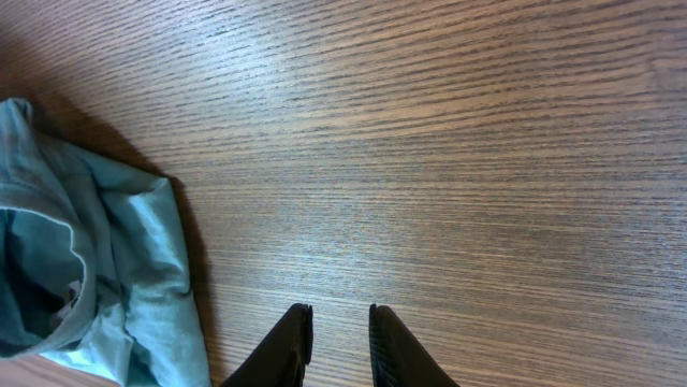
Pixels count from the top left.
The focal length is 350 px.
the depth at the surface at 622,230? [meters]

0.120 m

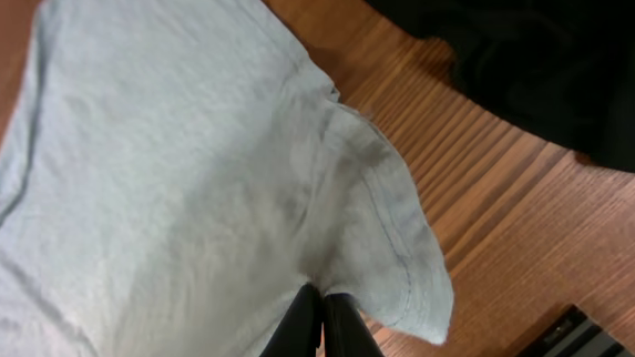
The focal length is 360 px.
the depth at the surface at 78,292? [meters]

0.362 m

